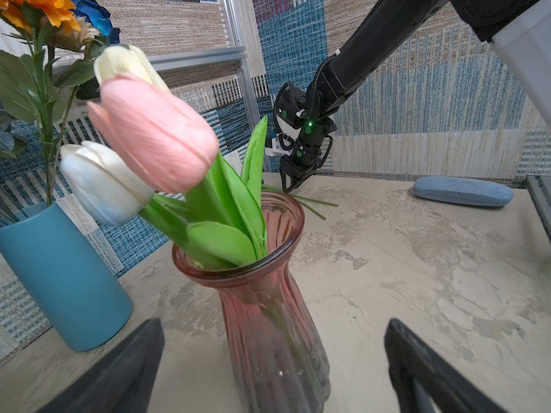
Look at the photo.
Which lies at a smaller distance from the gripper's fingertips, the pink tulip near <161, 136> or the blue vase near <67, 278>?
pink tulip
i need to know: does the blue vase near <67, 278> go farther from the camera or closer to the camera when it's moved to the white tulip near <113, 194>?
closer
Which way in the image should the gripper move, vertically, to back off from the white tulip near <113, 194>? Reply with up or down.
down
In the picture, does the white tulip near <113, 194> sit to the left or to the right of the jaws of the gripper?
left
